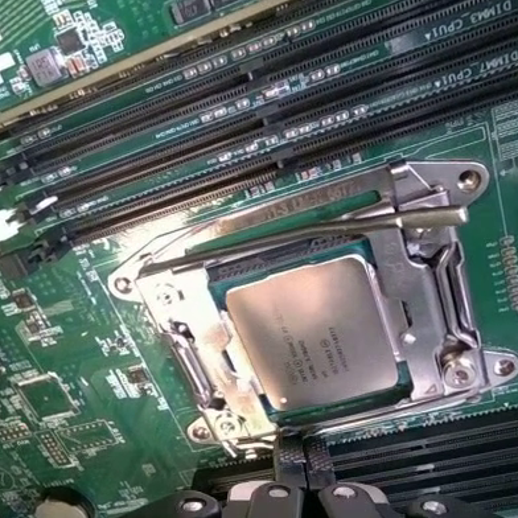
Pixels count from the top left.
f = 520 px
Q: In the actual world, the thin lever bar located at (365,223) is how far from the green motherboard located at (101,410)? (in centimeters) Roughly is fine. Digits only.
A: 11
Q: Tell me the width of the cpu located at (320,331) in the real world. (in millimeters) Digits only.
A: 38
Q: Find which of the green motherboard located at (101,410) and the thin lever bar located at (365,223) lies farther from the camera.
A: green motherboard
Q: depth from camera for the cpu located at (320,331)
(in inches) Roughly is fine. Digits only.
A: 5
